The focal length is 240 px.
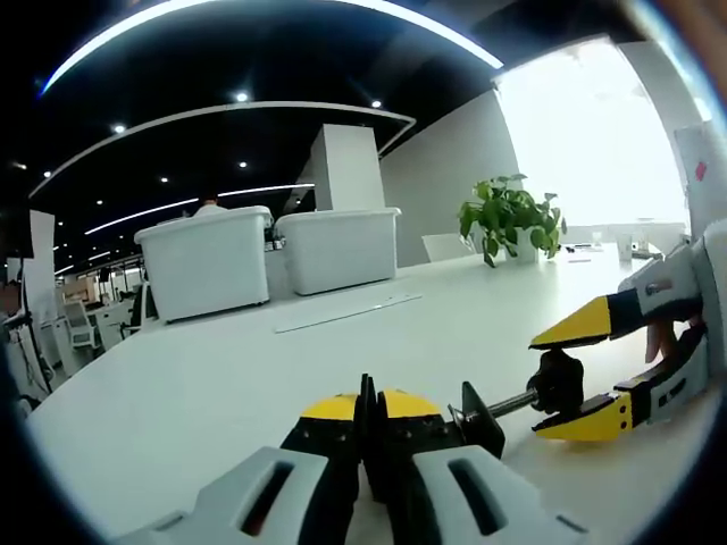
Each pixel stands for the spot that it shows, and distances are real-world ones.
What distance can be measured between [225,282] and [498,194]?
0.94 metres

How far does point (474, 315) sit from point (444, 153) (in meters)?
3.18

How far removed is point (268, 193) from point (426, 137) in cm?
373.1

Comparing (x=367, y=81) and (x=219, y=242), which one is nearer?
(x=219, y=242)

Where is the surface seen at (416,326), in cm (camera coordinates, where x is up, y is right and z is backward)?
(-6.9, 6.1, -31.9)

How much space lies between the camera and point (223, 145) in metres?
2.83

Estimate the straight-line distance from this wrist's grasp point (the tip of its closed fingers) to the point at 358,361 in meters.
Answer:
0.12

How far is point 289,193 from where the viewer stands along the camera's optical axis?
206.63 inches

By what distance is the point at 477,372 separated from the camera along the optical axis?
6.86 inches

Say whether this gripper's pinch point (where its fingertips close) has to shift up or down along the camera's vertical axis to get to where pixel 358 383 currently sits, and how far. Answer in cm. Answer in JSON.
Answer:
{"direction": "down", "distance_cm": 4.2}

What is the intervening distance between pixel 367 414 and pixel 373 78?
3.17 m

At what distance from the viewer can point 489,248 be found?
820 millimetres

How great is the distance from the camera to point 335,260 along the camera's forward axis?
0.73 metres

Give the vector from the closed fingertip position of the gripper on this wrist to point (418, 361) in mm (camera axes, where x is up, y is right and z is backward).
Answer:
(-32, 47, -93)

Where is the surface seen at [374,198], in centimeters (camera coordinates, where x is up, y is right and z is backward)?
(100.9, 3.4, -302.2)

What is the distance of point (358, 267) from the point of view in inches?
30.43

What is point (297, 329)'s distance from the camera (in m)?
0.37

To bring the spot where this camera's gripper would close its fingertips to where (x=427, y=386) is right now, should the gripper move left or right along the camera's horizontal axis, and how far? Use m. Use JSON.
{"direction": "right", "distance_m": 0.046}

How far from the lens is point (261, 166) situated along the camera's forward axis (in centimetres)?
386.2

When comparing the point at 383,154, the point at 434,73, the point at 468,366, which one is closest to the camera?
the point at 468,366

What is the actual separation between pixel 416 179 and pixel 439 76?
1702 millimetres

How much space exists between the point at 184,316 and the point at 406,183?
12.443ft

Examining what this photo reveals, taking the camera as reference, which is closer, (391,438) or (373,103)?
(391,438)

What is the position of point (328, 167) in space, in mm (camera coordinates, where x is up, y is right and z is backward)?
(1339, -530, -2735)

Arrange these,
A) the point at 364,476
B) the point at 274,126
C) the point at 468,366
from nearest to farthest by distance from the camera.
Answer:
the point at 364,476, the point at 468,366, the point at 274,126

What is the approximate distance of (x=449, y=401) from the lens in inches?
5.73

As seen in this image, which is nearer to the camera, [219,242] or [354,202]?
[219,242]
